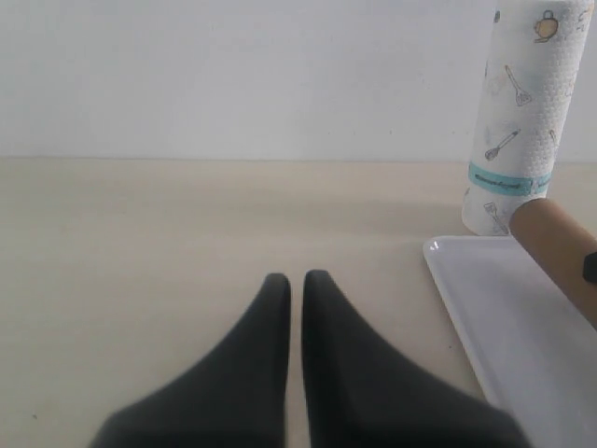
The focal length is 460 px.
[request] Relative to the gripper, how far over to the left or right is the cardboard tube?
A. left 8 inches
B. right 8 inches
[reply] B.
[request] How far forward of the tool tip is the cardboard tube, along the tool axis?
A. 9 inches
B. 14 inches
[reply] A.
